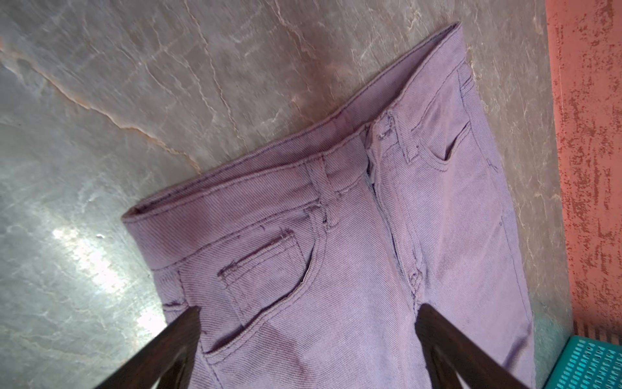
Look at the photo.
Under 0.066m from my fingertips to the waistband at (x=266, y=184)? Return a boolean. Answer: false
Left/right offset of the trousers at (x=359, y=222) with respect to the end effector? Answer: right 4.3cm
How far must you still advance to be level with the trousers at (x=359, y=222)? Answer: 9.0cm
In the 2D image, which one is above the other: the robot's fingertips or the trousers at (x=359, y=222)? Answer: the trousers at (x=359, y=222)
